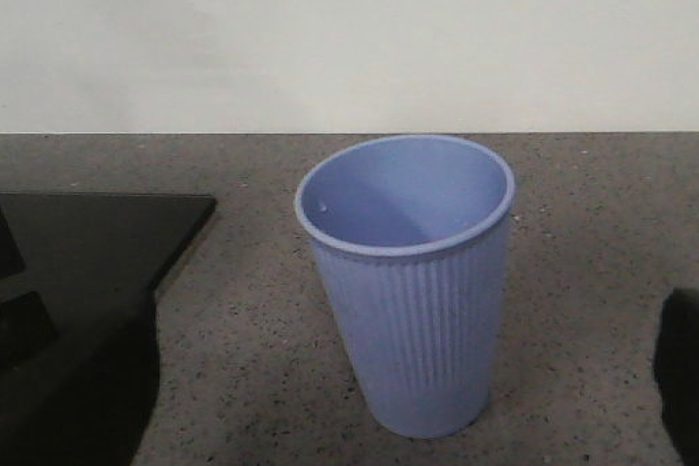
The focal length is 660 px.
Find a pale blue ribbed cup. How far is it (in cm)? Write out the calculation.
Location: (404, 214)
Edges: (384, 138), (482, 408)
Apparent size = sqrt((482 - 384)^2 + (408 - 138)^2) = 287 px
Actual size: about 12.1 cm
Distance = focal length * actual size / apparent size = 660 * 12.1 / 287 = 27.8 cm
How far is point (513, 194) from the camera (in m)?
0.24
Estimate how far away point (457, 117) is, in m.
0.53
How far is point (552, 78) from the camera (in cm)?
50.1
